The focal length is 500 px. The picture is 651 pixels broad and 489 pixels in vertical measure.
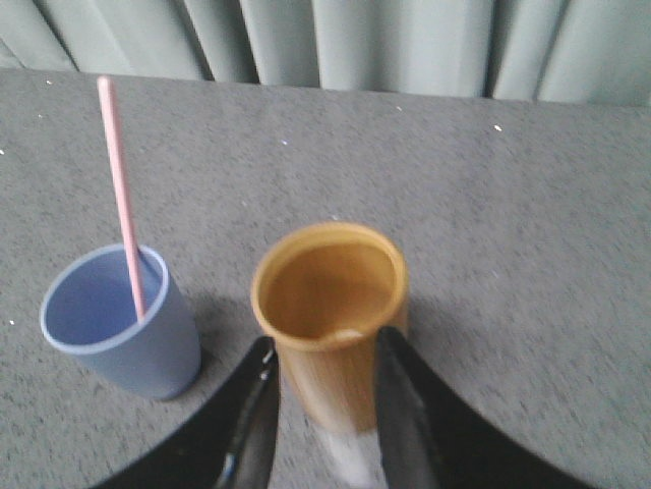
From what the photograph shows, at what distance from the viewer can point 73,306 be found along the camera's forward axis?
32.4 cm

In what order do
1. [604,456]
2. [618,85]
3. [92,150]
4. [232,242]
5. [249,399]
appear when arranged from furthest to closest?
1. [92,150]
2. [618,85]
3. [232,242]
4. [604,456]
5. [249,399]

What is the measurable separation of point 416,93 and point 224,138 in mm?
228

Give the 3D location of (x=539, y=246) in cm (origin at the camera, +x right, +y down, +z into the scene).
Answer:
(17.9, 1.1, 41.4)

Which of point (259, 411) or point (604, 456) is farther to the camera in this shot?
point (604, 456)

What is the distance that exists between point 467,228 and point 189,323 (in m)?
0.244

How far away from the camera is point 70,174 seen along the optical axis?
56.1 centimetres

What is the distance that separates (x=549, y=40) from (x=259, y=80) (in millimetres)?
339

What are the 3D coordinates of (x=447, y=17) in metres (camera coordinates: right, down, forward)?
(0.123, -0.212, 0.497)

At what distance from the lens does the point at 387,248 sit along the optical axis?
10.59 inches

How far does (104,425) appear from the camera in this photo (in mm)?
364

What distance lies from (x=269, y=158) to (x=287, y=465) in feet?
1.018

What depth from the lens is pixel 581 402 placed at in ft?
1.084

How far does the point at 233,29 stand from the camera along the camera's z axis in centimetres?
60.8

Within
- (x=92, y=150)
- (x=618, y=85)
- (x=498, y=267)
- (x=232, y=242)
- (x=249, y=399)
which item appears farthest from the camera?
(x=92, y=150)

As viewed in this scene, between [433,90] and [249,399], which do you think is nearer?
[249,399]

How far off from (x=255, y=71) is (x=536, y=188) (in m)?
0.382

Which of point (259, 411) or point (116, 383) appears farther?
point (116, 383)

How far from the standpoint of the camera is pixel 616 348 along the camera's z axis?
0.350 meters

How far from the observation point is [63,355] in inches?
16.06

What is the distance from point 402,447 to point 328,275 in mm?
222

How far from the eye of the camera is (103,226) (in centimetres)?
50.0

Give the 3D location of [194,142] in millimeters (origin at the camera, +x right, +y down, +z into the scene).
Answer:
(-145, -103, 569)
